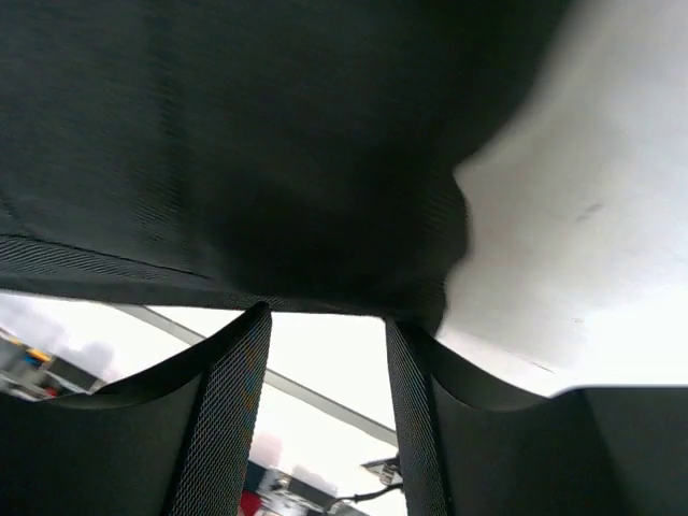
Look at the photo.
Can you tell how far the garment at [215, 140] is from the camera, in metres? About 0.105m from the camera.
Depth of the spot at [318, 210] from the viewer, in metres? Roughly 0.116m from the viewpoint.
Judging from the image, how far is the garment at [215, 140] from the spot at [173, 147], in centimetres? About 1.5cm, straight-line.
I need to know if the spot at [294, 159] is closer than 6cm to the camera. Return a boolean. False
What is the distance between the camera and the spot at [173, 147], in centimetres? Depth: 11.2cm.
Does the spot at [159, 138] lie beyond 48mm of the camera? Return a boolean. True
